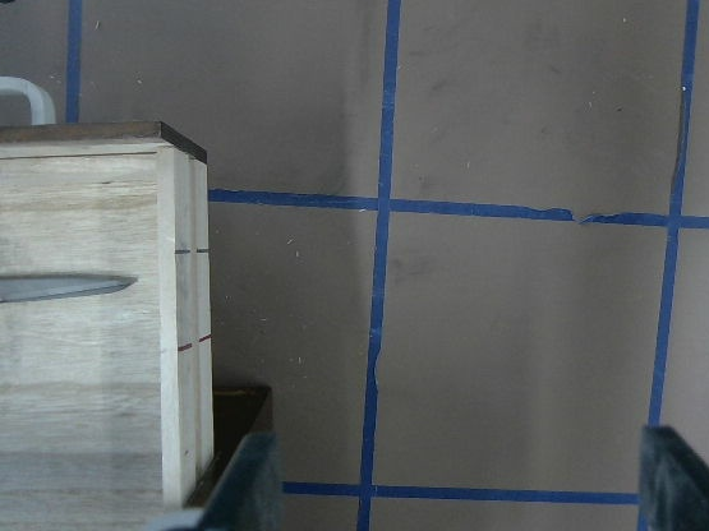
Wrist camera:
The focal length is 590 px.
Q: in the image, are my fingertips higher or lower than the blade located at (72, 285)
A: Lower.
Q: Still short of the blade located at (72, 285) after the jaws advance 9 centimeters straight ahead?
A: Yes.
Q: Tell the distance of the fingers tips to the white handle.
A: Approx. 30.3 centimeters.
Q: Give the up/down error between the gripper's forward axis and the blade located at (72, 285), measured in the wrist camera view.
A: Up 0.3 centimeters.
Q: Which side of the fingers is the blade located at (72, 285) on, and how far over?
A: Left 21.5 centimeters.
